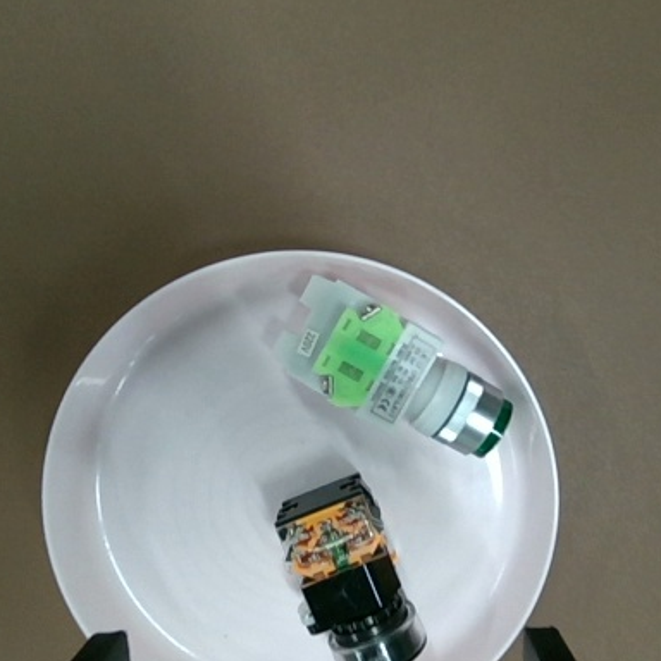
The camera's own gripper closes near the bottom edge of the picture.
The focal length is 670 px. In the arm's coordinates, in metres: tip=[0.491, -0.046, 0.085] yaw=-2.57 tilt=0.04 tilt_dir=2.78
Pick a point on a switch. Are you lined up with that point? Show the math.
Switch: pixel (346, 568)
Where the gripper would land: (332, 544)
Gap right in the image ≈ 0.005 m
Gap up in the image ≈ -0.008 m
Image right, in the arm's axes = (cos(yaw), sin(yaw)) = (cos(-2.57), sin(-2.57)) = (-0.841, -0.541)
Image up, in the arm's axes = (-sin(yaw), cos(yaw)) = (0.541, -0.841)
Move = gap right · image right + gap up · image up = 0.005 · (-0.841, -0.541) + (-0.008) · (0.541, -0.841) = (-0.009, 0.004) m
Goal = tip + move = (0.491, -0.046) + (-0.009, 0.004) = (0.482, -0.042) m
Length of the move = √((-0.009)² + 0.004²) = 0.010 m
Lined up (within 0.02 m)? 0.010 < 0.02, so yes
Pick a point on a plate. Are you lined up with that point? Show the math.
Plate: pixel (126, 500)
Where the gripper would land: (332, 544)
Gap right in the image ≈ -0.078 m
Gap up in the image ≈ 0.010 m
Image right, in the arm's axes = (cos(yaw), sin(yaw)) = (cos(-2.57), sin(-2.57)) = (-0.841, -0.541)
Image up, in the arm's axes = (-sin(yaw), cos(yaw)) = (0.541, -0.841)
Move = gap right · image right + gap up · image up = -0.078 · (-0.841, -0.541) + 0.010 · (0.541, -0.841) = (0.071, 0.034) m
Goal = tip + move = (0.491, -0.046) + (0.071, 0.034) = (0.562, -0.012) m
Length of the move = √(0.071² + 0.034²) = 0.079 m
Lined up (within 0.02 m)? 0.079 ≥ 0.02, so no
